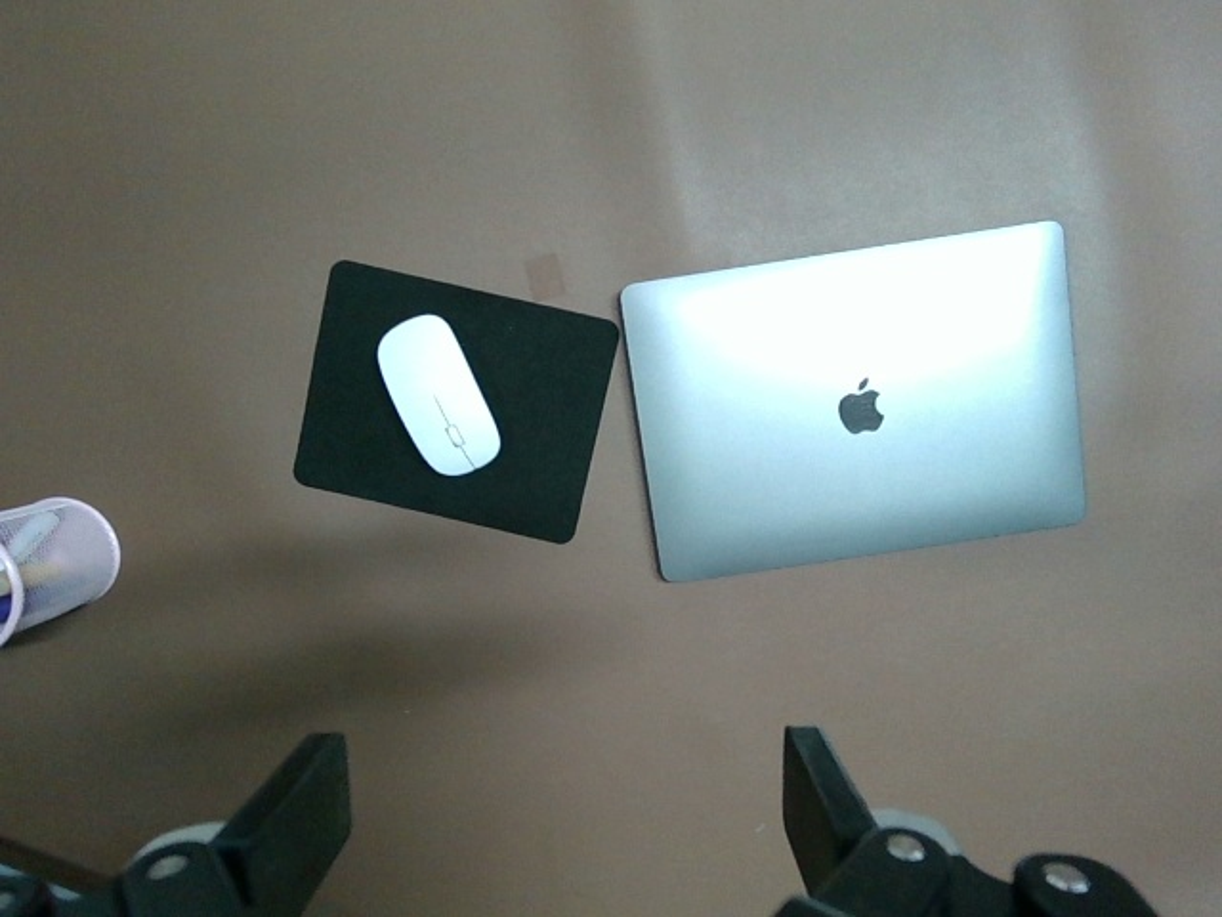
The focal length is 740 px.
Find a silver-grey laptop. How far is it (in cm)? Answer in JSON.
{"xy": [875, 400], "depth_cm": 51.0}
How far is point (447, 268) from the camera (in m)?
0.511
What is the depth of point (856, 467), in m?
0.516
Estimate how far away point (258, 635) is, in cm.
54.6
